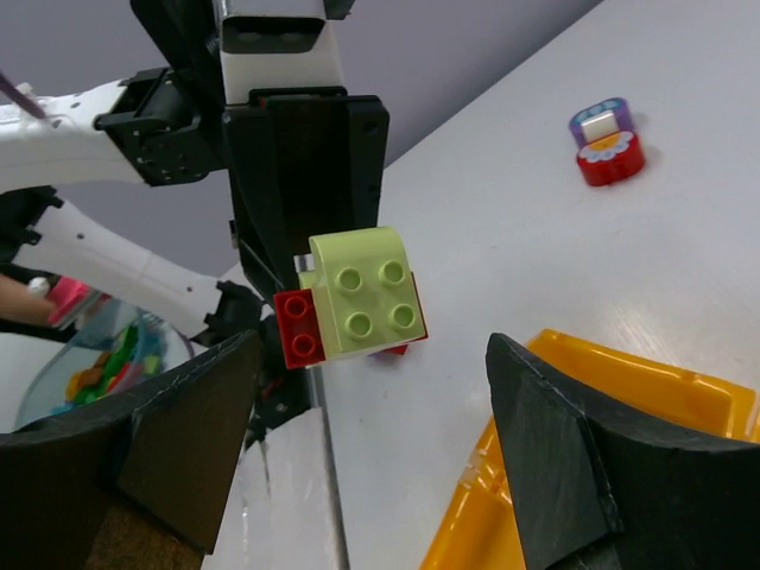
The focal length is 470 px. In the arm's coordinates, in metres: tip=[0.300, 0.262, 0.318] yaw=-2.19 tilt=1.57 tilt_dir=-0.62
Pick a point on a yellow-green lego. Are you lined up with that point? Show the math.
Yellow-green lego: pixel (362, 282)
Going straight down, the gripper lands at: (611, 527)
Offset right in the image ~ -0.001 m
Offset up in the image ~ 0.020 m
Image right, in the arm's axes = (cos(yaw), sin(yaw)) = (cos(-2.19), sin(-2.19)) = (-0.580, -0.814)
Image up, in the arm's axes = (-sin(yaw), cos(yaw)) = (0.814, -0.580)
Move = offset right * image right + offset up * image up = -0.001 * (-0.580, -0.814) + 0.020 * (0.814, -0.580) = (0.017, -0.011) m
New position = tip + move = (0.300, 0.262) + (0.017, -0.011) = (0.317, 0.251) m
Length of the move = sqrt(0.017**2 + (-0.011)**2) = 0.02025 m
Lined up (within 0.02 m)? 0.02025 >= 0.02, so no
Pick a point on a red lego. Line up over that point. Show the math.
Red lego: pixel (293, 305)
Going straight down, the gripper lands at: (611, 527)
Offset right in the image ~ -0.042 m
Offset up in the image ~ 0.034 m
Image right, in the arm's axes = (cos(yaw), sin(yaw)) = (cos(-2.19), sin(-2.19)) = (-0.580, -0.814)
Image up, in the arm's axes = (-sin(yaw), cos(yaw)) = (0.814, -0.580)
Move = offset right * image right + offset up * image up = -0.042 * (-0.580, -0.814) + 0.034 * (0.814, -0.580) = (0.052, 0.014) m
New position = tip + move = (0.300, 0.262) + (0.052, 0.014) = (0.352, 0.276) m
Length of the move = sqrt(0.052**2 + 0.014**2) = 0.054 m
Lined up already (within 0.02 m)? 0.054 >= 0.02, so no
